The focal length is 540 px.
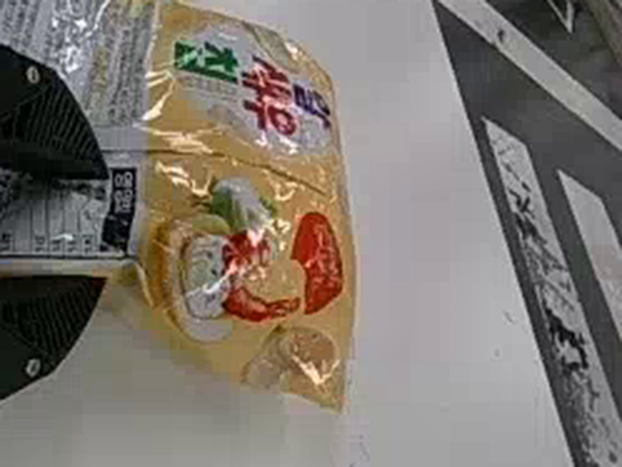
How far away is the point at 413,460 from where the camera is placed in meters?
0.30

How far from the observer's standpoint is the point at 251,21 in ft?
1.25

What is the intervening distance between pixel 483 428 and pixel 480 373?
3.8 centimetres

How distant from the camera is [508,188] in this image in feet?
8.57

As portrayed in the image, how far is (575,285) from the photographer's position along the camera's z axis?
263.5 cm

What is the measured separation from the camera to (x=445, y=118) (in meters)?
0.53

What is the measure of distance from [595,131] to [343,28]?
4430mm

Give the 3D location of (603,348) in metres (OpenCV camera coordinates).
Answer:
(1.300, 0.512, 2.534)

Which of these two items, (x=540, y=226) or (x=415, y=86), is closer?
(x=415, y=86)

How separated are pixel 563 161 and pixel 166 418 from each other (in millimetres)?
3578

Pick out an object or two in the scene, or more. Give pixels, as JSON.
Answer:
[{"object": "yellow snack bag", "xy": [246, 231]}]

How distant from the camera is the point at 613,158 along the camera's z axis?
425.3cm

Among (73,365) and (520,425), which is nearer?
(73,365)

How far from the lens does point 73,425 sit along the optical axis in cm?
19.0

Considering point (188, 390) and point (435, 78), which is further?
point (435, 78)

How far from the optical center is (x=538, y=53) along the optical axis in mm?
4173

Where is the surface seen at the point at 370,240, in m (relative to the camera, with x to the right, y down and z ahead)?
(0.038, 0.005, 0.359)

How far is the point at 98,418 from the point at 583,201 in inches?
138.38
